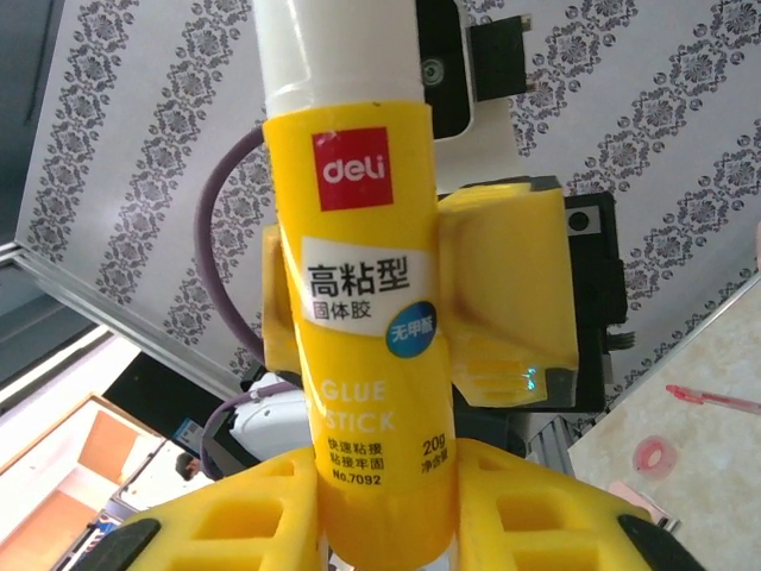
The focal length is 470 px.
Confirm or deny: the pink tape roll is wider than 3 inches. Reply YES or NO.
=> NO
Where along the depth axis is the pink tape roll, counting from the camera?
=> Around 21.1 inches.
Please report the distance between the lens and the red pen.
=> Approximately 21.8 inches.
